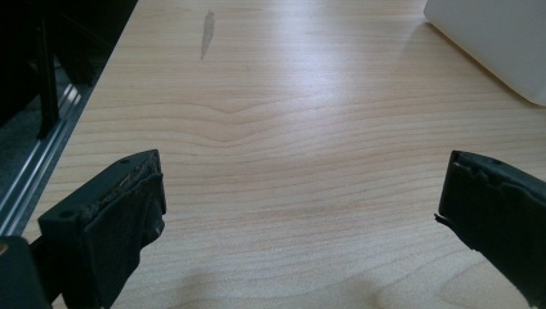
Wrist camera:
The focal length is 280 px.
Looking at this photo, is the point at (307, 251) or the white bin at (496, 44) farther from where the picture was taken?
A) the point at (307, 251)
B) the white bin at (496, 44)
B
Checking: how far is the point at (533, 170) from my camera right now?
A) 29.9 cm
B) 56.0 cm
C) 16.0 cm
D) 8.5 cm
C
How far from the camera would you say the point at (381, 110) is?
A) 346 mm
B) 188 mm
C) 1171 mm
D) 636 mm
B
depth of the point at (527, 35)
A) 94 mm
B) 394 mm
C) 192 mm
C
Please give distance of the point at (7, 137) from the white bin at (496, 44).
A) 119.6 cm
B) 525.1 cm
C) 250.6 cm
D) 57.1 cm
A
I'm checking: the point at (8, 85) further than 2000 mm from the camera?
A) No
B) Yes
A
